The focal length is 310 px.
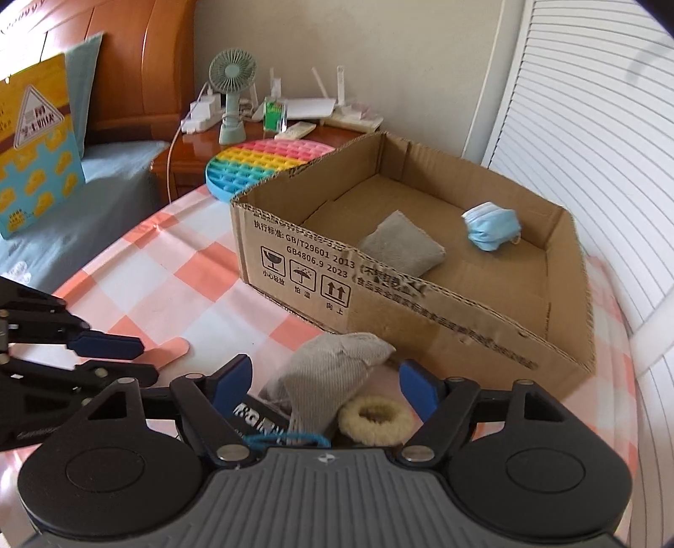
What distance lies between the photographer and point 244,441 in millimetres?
60

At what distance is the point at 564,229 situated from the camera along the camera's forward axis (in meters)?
0.270

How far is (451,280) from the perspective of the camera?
0.253 metres

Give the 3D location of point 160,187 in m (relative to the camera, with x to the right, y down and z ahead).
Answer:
(-0.351, -0.215, 0.572)

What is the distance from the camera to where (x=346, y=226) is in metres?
0.291

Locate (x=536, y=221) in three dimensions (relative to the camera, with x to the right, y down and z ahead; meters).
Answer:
(0.250, -0.082, 0.309)

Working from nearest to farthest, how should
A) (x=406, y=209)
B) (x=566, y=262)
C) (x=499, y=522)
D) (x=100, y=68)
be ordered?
(x=499, y=522), (x=566, y=262), (x=406, y=209), (x=100, y=68)

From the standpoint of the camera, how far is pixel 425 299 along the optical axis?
6.32 inches

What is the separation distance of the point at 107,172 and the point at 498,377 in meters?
0.781

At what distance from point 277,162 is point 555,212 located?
359 mm

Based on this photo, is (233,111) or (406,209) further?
(233,111)

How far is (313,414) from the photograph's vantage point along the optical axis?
0.151 metres

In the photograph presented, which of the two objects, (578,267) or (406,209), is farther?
(406,209)

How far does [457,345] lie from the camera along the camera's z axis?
0.546 feet

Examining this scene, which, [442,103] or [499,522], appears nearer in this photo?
[499,522]

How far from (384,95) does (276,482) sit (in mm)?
941

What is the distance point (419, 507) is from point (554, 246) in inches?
14.26

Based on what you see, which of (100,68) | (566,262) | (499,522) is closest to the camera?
(499,522)

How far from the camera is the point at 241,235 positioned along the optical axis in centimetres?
21.4

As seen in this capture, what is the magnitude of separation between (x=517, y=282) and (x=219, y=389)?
284 millimetres

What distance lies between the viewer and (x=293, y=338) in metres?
0.224

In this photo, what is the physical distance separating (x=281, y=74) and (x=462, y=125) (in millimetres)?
551

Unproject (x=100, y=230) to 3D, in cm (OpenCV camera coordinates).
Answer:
(-41.4, -10.7, 45.8)
